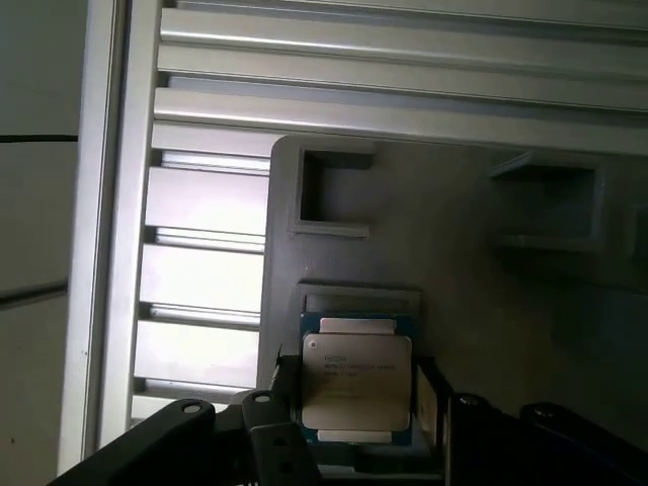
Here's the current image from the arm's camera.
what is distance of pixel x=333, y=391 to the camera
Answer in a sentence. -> I'd estimate 15.5 cm.
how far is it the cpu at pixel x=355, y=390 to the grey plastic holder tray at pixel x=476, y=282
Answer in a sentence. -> I'd say 8.5 cm.
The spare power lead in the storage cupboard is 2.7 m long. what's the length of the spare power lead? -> 2.7 m
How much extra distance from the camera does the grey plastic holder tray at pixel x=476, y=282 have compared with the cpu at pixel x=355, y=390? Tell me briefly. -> About 4.2 cm.
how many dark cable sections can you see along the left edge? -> There are two dark cable sections on the left.
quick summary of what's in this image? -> Black gripper fingers are on either side of a CPU in a grey plastic holder, which sits on a slatted silver metal surface.
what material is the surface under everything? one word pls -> Metal
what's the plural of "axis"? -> The plural of "axis" is "axes".
